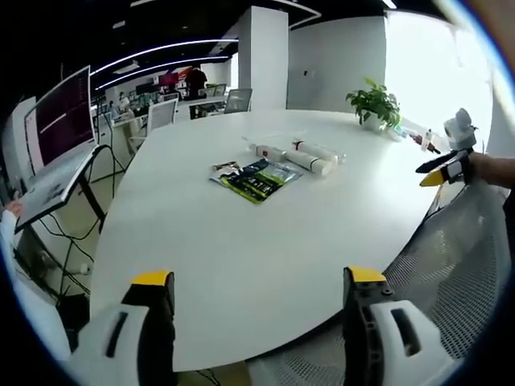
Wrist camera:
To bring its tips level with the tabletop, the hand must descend 9.0 cm.
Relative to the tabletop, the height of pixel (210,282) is 0.0 cm.
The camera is 20.5 cm above the tabletop.
